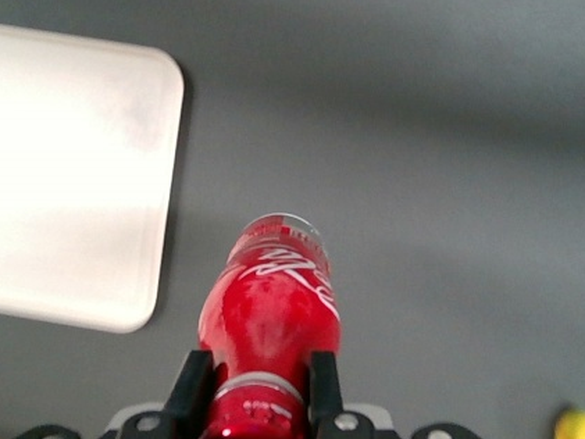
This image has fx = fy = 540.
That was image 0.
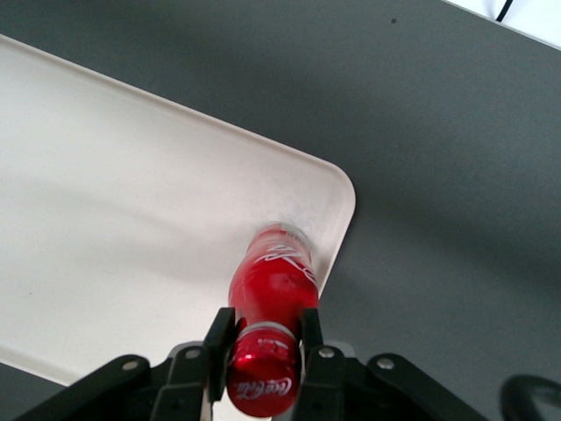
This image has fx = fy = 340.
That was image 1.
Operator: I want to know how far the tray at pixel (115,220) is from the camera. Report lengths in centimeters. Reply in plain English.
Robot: 30.1 cm, roughly.
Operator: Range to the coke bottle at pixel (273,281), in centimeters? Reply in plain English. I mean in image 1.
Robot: Somewhere near 16.5 cm.
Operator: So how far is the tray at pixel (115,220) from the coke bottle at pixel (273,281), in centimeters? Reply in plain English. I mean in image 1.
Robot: roughly 20.2 cm
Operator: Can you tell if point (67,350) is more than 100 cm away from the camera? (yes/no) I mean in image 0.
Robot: no
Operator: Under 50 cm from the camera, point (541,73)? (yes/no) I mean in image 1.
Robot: yes
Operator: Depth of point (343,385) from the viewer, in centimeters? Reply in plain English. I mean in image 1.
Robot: It's 9.2 cm away.
